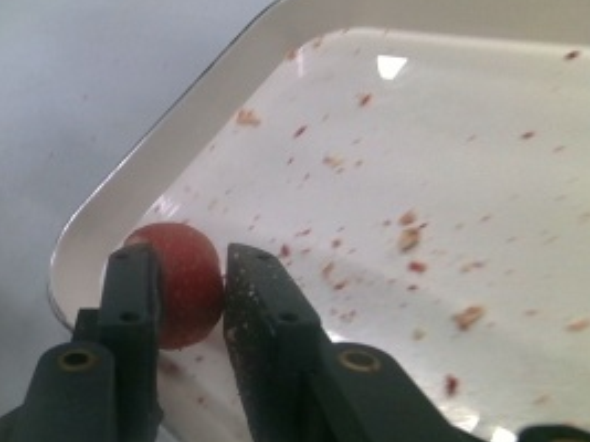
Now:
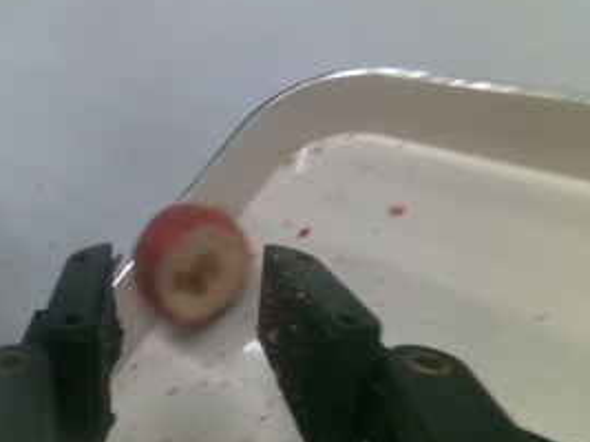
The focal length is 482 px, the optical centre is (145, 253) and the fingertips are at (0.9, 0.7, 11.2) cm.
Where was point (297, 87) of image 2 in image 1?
out of view
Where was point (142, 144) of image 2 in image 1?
[171, 57]
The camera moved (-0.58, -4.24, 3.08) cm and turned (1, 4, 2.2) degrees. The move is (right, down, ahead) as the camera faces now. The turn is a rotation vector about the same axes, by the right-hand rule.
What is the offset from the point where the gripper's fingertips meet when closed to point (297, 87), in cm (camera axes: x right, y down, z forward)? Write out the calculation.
Same point in image 1: out of view, so can't triangulate
Depth by eye ~ 14.0 cm
Right of the camera = (x - centre x) * depth / focal length = (297 - 145) * 14.0 / 482 = 4.4 cm
Down from the camera = (y - centre y) * depth / focal length = (87 - 253) * 14.0 / 482 = -4.8 cm
From the fingertips = (right, down, depth) - fingertips = (4.4, -4.8, 14.0) - (0.9, 0.7, 11.2) = (3.5, -5.5, 2.8) cm
Would the fingertips close on that exact spot? no
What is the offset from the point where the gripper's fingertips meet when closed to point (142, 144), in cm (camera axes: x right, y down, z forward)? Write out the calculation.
Same point in image 1: (171, 57)
Lens distortion: small
Corrected for the turn = (171, 57) rotated by (-1, -4, -2.2) degrees = (130, 67)
Parallax in y = 67 - 144 = -77 px
Pixels from centre = 67 - 253 = -186 px
Depth = (focal length * move down - pixels from centre * move ahead) / parallax = (482 * (-4.24) - (-186) * 3.08) / (-77) = (-2043.68 - (-572.88)) / (-77) = -1470.8 / (-77) = 19.1 cm
Right of the camera = (x - centre x) * depth / focal length = (142 - 145) * 19.1 / 482 = -0.1 cm
Down from the camera = (y - centre y) * depth / focal length = (144 - 253) * 19.1 / 482 = -4.3 cm
From the fingertips = (right, down, depth) - fingertips = (-0.1, -4.3, 19.1) - (0.9, 0.7, 11.2) = (-1.0, -5.0, 7.9) cm
Would the fingertips close on that exact spot? no
